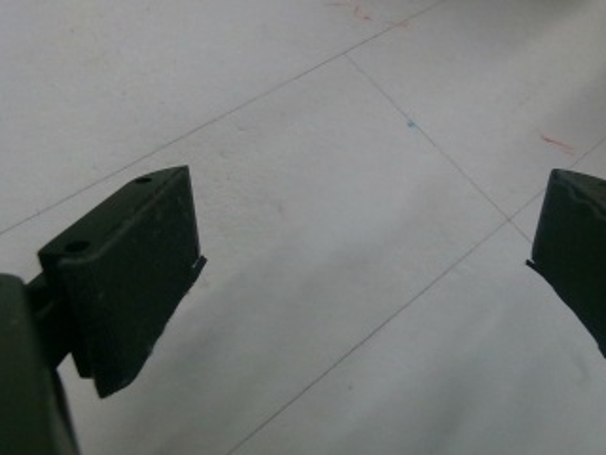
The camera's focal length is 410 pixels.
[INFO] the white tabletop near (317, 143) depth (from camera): 15.0 cm
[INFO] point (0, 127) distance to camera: 14.9 cm
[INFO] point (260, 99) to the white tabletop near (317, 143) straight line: 2.9 cm
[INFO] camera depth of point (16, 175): 14.2 cm
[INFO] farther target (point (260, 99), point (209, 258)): Point (260, 99)
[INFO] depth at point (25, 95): 15.6 cm
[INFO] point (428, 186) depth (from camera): 14.3 cm
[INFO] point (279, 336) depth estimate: 12.1 cm
